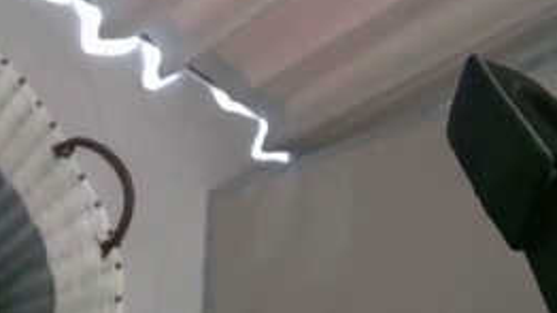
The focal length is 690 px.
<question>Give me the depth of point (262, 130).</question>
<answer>1.872 meters</answer>
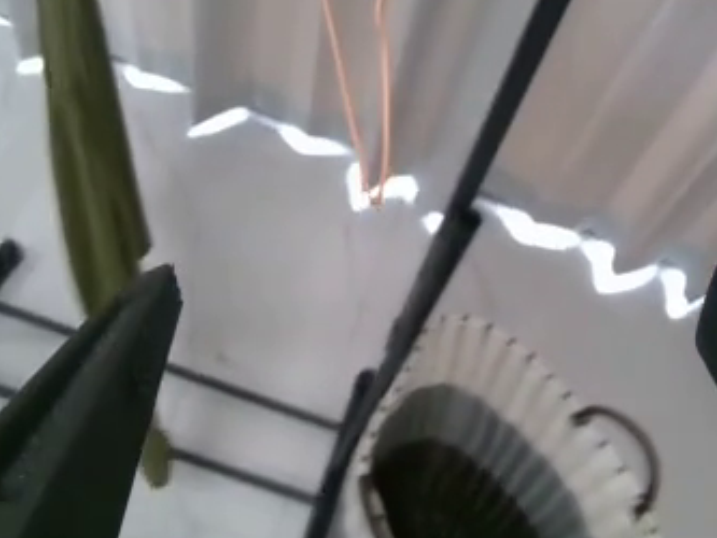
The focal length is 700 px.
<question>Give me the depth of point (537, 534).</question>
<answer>1.046 meters</answer>
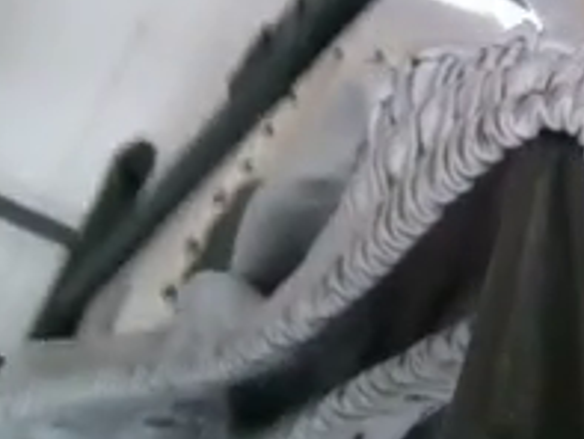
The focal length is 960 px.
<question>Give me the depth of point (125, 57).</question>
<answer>1.123 meters</answer>
